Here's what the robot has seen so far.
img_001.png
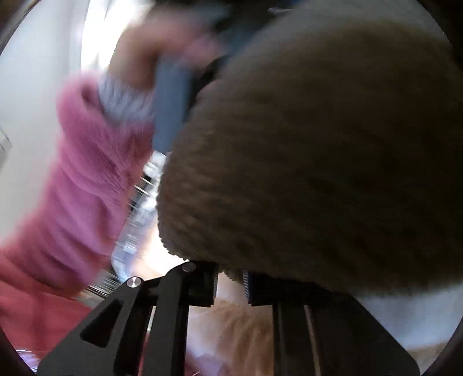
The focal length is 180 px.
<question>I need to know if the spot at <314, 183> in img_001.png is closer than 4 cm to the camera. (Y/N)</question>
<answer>N</answer>
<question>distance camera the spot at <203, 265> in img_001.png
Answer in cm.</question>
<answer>8.3</answer>
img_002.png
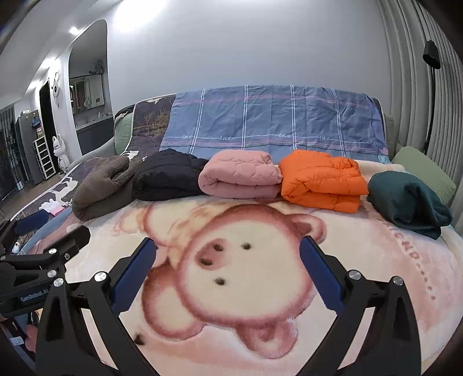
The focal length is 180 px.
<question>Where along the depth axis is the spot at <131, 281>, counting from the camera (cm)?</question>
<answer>7.5</answer>
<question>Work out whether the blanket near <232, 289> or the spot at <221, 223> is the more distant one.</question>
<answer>spot at <221, 223></answer>
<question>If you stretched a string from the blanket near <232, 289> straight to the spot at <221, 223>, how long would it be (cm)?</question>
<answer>15.5</answer>
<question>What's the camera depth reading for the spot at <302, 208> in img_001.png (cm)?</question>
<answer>5.5</answer>
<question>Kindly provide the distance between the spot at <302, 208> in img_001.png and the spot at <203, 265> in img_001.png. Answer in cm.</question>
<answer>5.6</answer>
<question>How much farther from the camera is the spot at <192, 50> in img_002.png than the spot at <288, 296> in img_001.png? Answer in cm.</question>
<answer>102.9</answer>
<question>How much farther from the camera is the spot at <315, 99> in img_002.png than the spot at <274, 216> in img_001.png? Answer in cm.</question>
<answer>89.9</answer>
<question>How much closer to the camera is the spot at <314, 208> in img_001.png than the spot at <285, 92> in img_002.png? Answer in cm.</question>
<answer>96.2</answer>
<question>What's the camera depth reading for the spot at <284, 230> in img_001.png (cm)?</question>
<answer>6.0</answer>
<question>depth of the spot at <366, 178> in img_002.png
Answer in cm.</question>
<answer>54.5</answer>
